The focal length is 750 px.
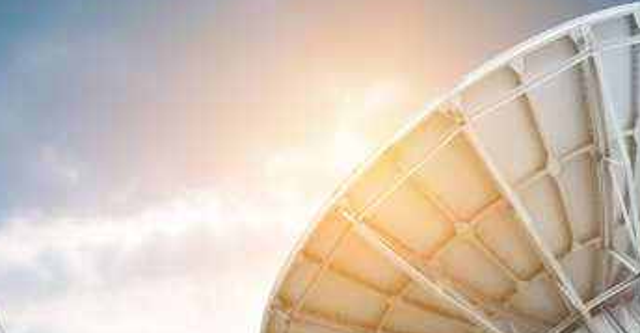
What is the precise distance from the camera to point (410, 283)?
59.1 ft

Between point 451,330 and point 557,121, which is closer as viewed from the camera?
point 557,121

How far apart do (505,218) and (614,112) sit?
2996 millimetres

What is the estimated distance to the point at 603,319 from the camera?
18.5 meters

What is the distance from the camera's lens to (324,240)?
16.4 meters

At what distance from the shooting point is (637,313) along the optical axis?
61.1 ft

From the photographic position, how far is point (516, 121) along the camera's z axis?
602 inches

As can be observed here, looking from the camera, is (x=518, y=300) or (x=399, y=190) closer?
(x=399, y=190)

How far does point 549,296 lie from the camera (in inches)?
720

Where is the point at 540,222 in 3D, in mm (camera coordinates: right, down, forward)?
(4766, 1238, 16986)

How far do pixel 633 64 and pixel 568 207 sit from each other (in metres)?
3.18

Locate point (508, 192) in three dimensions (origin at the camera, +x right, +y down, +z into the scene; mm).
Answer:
(3750, 540, 15575)

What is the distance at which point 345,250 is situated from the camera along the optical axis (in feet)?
55.2

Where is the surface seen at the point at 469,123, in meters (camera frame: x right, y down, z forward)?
(2.77, -0.78, 14.55)

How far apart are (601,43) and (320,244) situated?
676 cm

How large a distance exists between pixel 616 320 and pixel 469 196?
554 cm

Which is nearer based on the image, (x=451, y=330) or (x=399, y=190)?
(x=399, y=190)

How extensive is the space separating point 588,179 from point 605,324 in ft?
12.9

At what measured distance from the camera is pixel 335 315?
18.7 meters

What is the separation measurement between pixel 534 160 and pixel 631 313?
536 centimetres

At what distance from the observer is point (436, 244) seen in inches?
663
